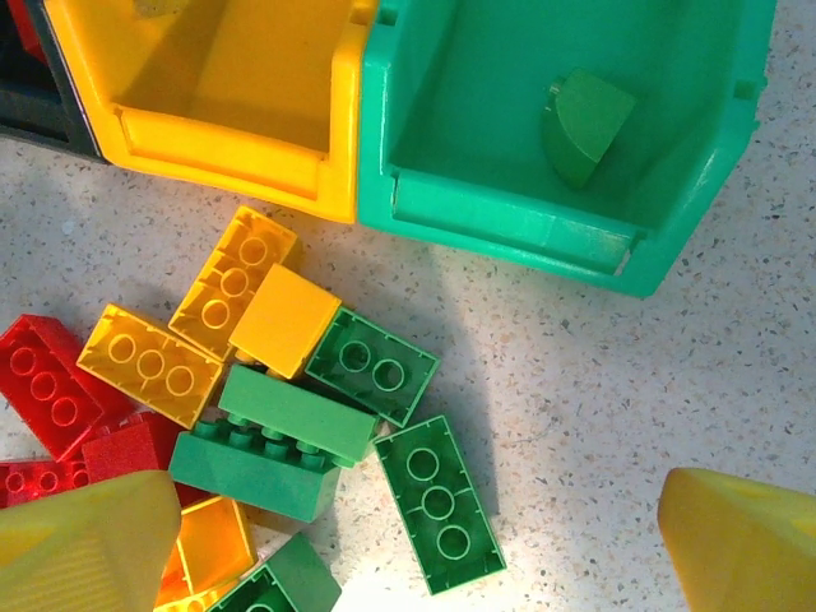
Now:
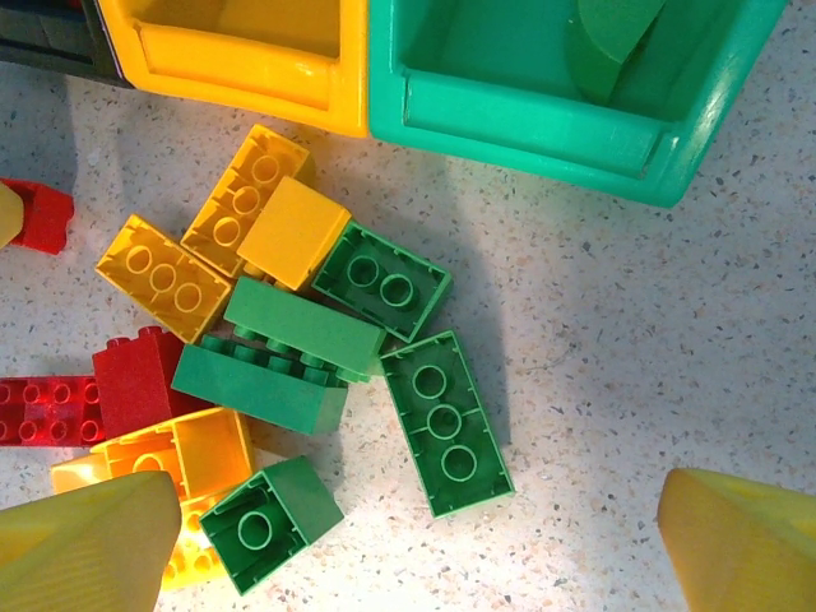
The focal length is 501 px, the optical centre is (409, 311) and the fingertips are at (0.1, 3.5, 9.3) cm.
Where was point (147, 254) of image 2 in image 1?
[130, 342]
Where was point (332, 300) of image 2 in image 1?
[325, 386]
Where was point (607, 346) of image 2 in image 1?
[586, 419]
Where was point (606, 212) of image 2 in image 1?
[583, 291]
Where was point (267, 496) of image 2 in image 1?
[269, 586]
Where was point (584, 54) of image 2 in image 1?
[560, 143]
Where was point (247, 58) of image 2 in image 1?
[234, 146]
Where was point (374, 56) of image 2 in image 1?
[364, 158]
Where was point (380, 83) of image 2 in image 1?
[370, 180]
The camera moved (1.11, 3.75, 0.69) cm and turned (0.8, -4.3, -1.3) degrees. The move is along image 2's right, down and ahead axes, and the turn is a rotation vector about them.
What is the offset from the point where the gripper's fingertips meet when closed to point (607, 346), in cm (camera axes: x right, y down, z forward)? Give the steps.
Match in image 1: (586, 419)
Lens distortion: small
Corrected for the turn = (586, 419) rotated by (-0.8, 4.3, 1.3) degrees = (627, 434)
Disparity in y = 434 - 346 = 88 px
Pixels from centre = 434 - 311 = 123 px
Depth = (focal length * move down - pixels from centre * move ahead) / disparity = (501 * 3.75 - 123 * 0.69) / 88 = (1878.75 - 84.87) / 88 = 1793.88 / 88 = 20.4 cm
Right of the camera = (x - centre x) * depth / focal length = (607 - 409) * 20.4 / 501 = 8.1 cm
Down from the camera = (y - centre y) * depth / focal length = (346 - 311) * 20.4 / 501 = 1.4 cm
Offset = (right, down, depth) - fingertips = (8.1, 1.4, 20.4) - (0.1, 3.5, 9.3) = (8.0, -2.1, 11.1) cm
Between the fingers? no
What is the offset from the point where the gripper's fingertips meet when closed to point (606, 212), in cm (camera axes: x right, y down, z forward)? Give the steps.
Match in image 1: (583, 291)
Lens distortion: small
Corrected for the turn = (583, 291) rotated by (-0.8, 4.3, 1.3) degrees = (627, 302)
Disparity in y = 302 - 212 = 90 px
Pixels from centre = 302 - 311 = -9 px
Depth = (focal length * move down - pixels from centre * move ahead) / disparity = (501 * 3.75 - (-9) * 0.69) / 90 = (1878.75 - (-6.21)) / 90 = 1884.96 / 90 = 20.9 cm
Right of the camera = (x - centre x) * depth / focal length = (606 - 409) * 20.9 / 501 = 8.2 cm
Down from the camera = (y - centre y) * depth / focal length = (212 - 311) * 20.9 / 501 = -4.1 cm
Offset = (right, down, depth) - fingertips = (8.2, -4.1, 20.9) - (0.1, 3.5, 9.3) = (8.1, -7.6, 11.6) cm
Between the fingers? no
